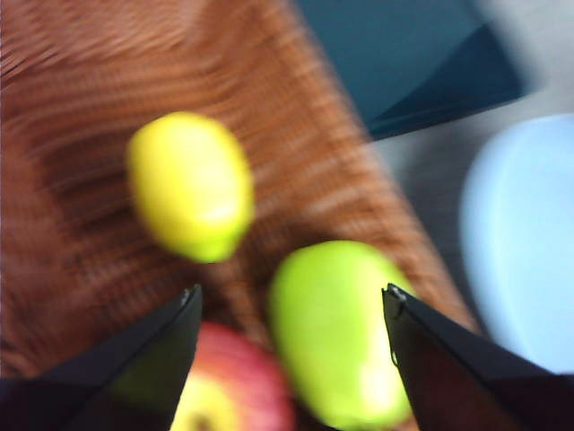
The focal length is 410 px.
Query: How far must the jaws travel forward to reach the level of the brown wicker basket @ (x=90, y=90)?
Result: Approximately 14.1 centimeters.
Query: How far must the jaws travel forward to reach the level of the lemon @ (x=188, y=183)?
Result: Approximately 7.2 centimeters.
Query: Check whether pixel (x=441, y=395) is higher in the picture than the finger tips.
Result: No.
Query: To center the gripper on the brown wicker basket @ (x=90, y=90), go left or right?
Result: Left.
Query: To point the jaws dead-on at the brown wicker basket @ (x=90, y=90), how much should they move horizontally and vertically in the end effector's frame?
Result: 12.2 centimeters to the left; 5.6 centimeters up.
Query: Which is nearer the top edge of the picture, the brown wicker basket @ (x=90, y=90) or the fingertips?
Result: The brown wicker basket @ (x=90, y=90).
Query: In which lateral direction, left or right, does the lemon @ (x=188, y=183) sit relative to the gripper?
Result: Left.
